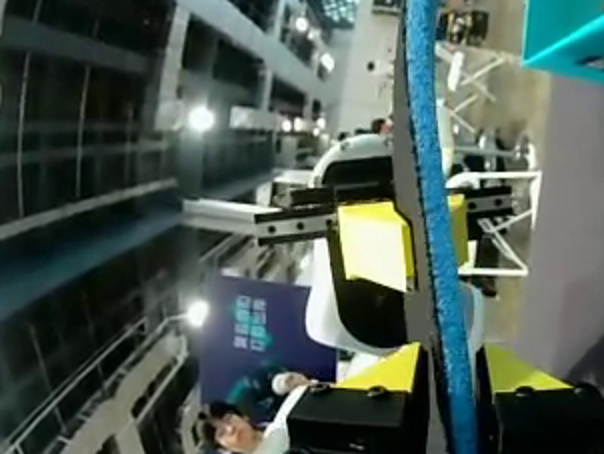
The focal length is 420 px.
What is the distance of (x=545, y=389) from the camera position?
0.08m

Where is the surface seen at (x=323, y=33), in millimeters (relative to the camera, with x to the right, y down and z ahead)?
(211, -3601, 7388)

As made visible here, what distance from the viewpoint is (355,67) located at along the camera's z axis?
6.79 metres

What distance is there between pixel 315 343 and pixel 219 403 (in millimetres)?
554

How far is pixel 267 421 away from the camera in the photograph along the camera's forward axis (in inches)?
70.94

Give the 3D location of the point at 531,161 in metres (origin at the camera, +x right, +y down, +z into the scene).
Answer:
(1.535, -0.447, 2.522)

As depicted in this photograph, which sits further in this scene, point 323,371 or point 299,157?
point 299,157

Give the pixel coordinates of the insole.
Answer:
(423,61)

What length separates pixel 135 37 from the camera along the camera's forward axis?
217.95 inches

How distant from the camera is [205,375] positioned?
1.87 m

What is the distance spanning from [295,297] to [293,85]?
643.8 cm

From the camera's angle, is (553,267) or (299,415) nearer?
(299,415)

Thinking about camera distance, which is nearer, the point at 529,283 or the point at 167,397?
the point at 529,283

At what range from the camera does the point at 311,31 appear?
24.250ft

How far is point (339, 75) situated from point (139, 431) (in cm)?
723.3

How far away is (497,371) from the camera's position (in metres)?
0.09

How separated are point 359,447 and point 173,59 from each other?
700.1 centimetres

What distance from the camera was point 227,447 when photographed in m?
1.70
